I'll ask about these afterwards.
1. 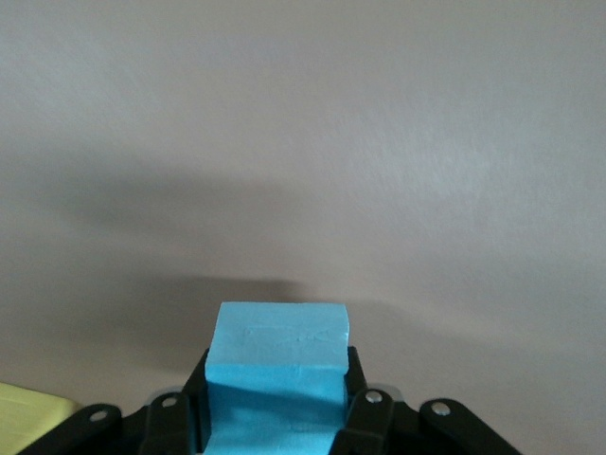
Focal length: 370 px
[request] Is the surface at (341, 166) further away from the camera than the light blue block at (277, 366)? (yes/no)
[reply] Yes.
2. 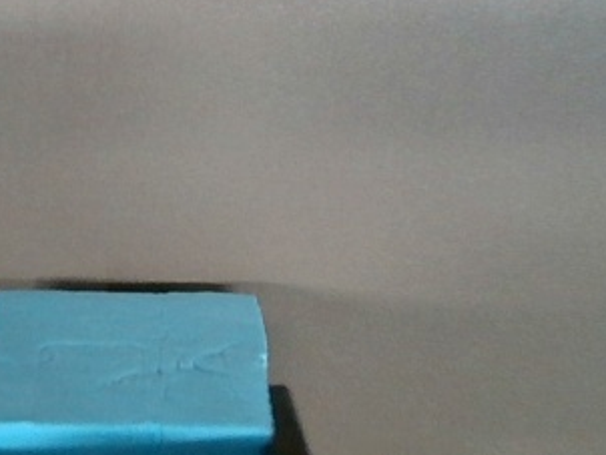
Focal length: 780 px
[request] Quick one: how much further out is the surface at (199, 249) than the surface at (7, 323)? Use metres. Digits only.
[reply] 0.038
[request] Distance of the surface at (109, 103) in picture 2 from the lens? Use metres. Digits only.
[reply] 0.178
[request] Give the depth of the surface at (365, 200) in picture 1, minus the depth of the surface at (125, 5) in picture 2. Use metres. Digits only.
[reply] 0.061
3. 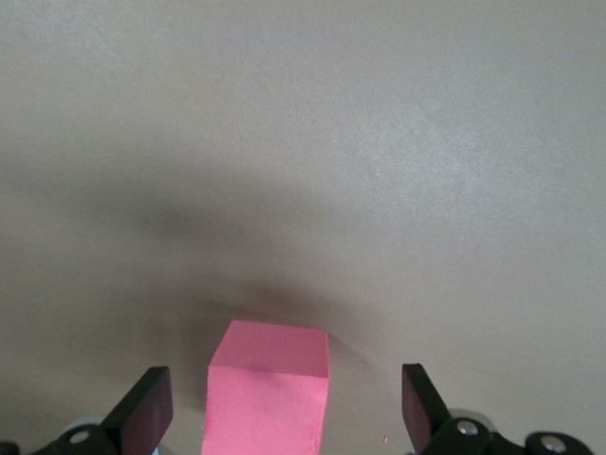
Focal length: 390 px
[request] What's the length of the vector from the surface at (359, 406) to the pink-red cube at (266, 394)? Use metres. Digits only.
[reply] 0.091
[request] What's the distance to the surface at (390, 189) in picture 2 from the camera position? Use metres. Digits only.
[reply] 0.197
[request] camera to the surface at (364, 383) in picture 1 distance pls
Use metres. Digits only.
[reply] 0.126
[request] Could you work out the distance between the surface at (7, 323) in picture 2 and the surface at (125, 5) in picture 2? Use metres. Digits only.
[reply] 0.076
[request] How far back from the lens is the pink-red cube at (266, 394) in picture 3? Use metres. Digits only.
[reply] 0.183
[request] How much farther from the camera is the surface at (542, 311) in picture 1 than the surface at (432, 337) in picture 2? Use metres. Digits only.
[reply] 0.033
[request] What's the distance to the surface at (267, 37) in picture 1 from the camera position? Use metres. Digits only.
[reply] 0.218
